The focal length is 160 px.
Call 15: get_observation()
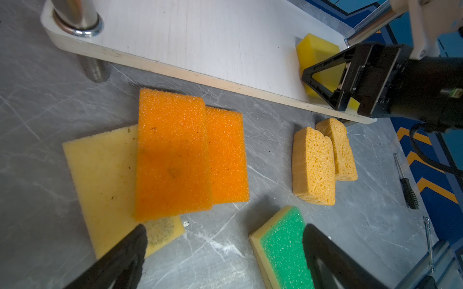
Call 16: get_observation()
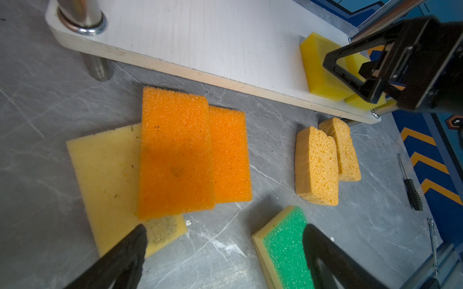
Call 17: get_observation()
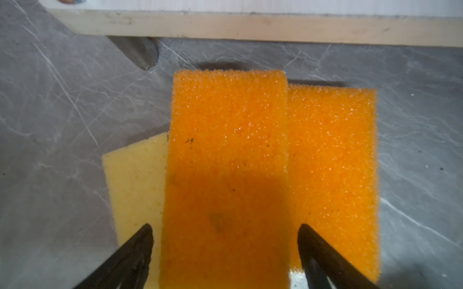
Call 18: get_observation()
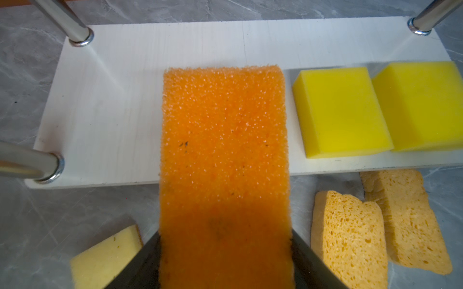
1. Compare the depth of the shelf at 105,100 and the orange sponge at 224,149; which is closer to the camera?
the orange sponge
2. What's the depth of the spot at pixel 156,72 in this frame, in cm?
20 centimeters
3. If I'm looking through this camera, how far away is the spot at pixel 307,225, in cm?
21 centimeters
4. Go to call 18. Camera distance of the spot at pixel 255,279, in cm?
8 centimeters
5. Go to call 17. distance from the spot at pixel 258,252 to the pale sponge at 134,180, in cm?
9 centimeters
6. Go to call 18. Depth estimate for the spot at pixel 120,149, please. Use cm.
17 centimeters
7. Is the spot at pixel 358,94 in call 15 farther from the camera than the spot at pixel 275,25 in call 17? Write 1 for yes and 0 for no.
1
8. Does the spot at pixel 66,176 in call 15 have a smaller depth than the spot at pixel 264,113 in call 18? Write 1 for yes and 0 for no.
0
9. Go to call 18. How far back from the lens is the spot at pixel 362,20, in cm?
23 centimeters
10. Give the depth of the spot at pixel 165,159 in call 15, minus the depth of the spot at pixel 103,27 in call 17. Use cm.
6 centimeters
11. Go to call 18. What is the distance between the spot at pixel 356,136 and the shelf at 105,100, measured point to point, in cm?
27 centimeters
